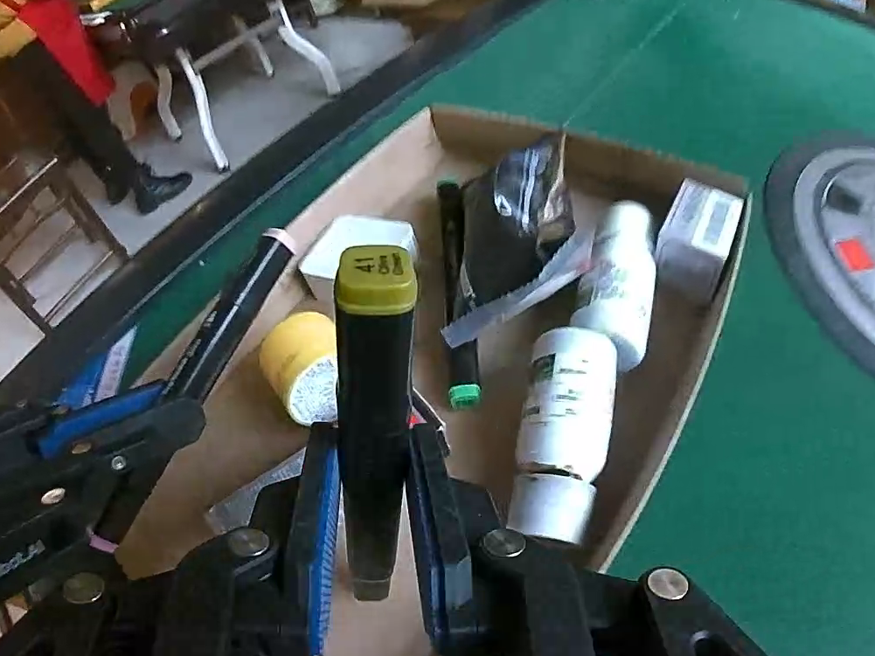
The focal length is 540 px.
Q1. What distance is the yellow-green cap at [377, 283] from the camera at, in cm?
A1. 9 cm

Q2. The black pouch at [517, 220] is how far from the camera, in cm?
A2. 21 cm

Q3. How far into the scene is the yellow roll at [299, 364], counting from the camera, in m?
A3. 0.20 m

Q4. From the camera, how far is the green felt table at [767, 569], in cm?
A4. 13 cm

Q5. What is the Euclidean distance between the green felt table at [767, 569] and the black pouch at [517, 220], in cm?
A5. 17 cm

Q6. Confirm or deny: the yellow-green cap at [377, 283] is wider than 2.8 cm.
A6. No

